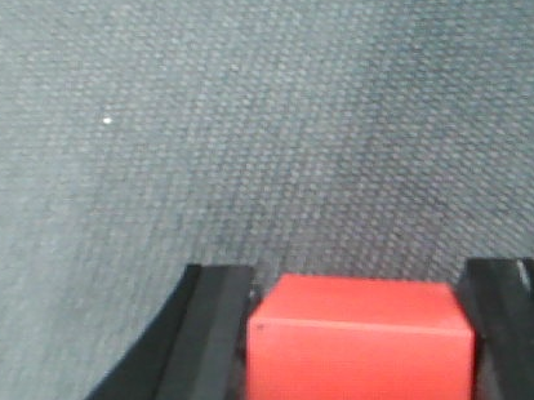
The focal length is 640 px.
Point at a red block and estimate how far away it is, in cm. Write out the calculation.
Pixel: (361, 363)
Edges: (248, 369), (471, 369)
Apparent size = 471 - 248 = 223 px
Physical size ~ 3.2 cm
Depth = focal length * physical size / apparent size = 640 * 3.2 / 223 = 9.2 cm
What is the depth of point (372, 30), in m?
0.13
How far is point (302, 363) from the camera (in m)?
0.09
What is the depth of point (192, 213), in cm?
12.9
